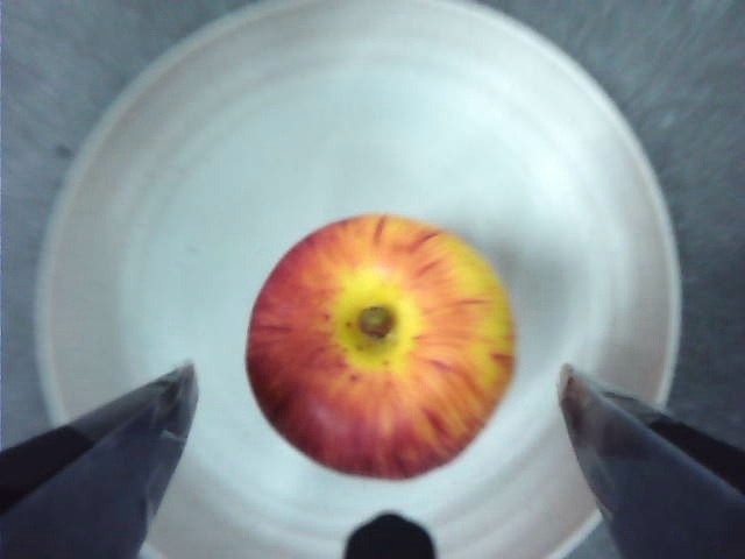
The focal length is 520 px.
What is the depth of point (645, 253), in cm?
17.8
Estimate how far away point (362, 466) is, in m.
0.120
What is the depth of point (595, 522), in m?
0.159
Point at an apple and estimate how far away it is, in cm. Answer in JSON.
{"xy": [378, 342], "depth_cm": 12.0}
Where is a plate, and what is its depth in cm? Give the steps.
Position in the image: (350, 117)
Edge pixels: (38, 279), (678, 279)
Size in pixels = 678 - 38 = 640 px
Real size ≈ 23.6 cm
Depth = focal length * real size / size in pixels = 520 * 23.6 / 640 = 19.2 cm
